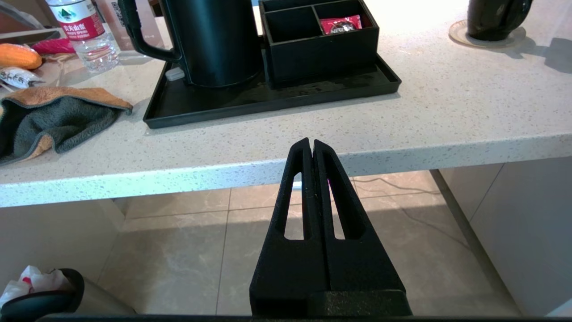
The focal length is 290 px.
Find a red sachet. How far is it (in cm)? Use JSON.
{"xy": [334, 25], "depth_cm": 47.6}
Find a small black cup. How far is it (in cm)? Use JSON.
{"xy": [495, 16], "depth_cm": 46.4}
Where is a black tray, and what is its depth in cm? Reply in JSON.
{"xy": [183, 104], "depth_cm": 43.4}
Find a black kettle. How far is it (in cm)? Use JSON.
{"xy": [211, 25], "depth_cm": 39.9}
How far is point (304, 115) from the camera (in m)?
0.395
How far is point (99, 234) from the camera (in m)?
1.224
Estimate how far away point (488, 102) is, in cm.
37.7
